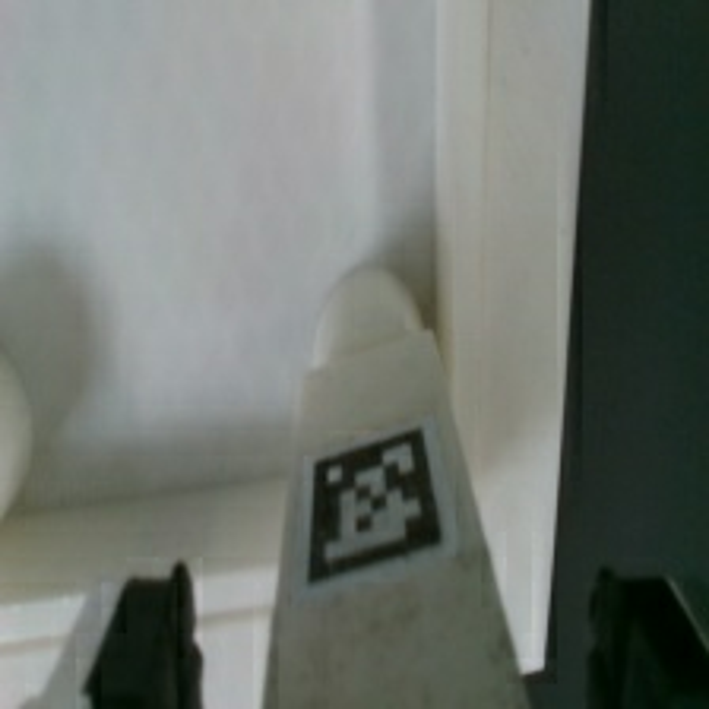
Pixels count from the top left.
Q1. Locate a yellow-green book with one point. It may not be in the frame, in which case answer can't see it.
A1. can't see it

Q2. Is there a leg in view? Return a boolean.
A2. true

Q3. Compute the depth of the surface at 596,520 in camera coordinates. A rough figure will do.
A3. 16 centimeters

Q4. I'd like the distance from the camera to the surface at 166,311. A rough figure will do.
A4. 14 centimeters

